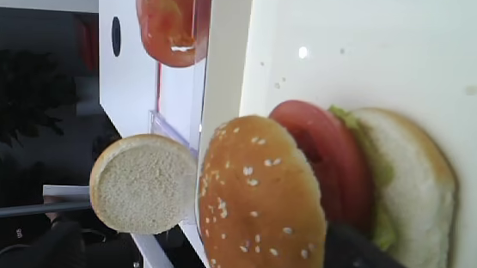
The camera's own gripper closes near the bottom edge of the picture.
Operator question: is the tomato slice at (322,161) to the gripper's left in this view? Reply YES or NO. NO.
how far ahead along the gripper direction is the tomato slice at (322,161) Around 4.4 cm to go.
